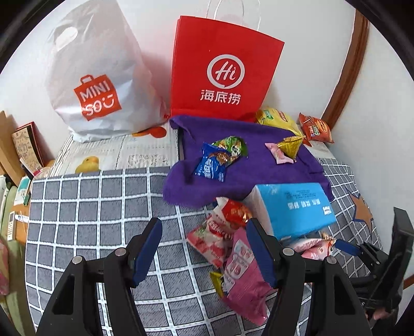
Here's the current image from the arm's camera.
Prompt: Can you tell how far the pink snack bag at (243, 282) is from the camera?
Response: 13.7 cm

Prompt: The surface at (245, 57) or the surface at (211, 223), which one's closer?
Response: the surface at (211, 223)

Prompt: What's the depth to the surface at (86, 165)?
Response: 25.5 cm

